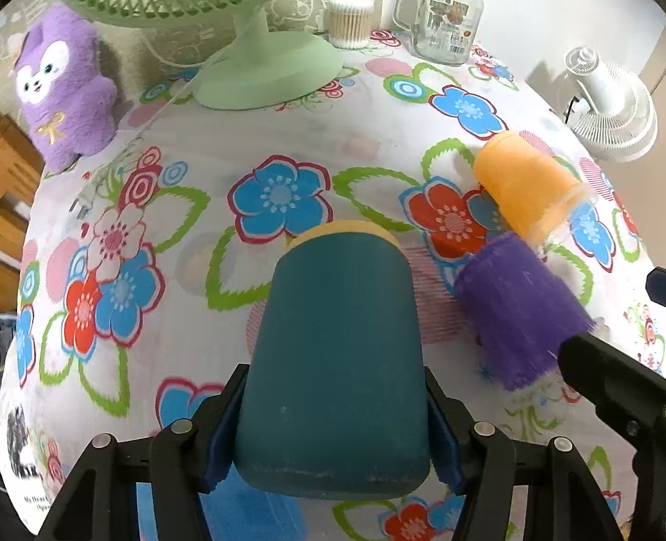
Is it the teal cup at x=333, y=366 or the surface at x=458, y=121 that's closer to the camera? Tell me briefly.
I'd say the teal cup at x=333, y=366.
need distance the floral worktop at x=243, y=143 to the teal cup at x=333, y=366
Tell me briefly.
About 0.215 m.
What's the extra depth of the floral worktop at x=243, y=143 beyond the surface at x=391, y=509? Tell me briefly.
About 0.101 m.
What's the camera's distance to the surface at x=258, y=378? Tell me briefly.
Close to 0.089 m.
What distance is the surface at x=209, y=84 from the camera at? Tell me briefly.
I'd estimate 0.246 m.
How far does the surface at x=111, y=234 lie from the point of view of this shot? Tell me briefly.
0.198 m from the camera.
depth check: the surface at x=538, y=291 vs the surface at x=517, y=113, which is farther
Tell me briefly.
The surface at x=517, y=113 is the farther one.
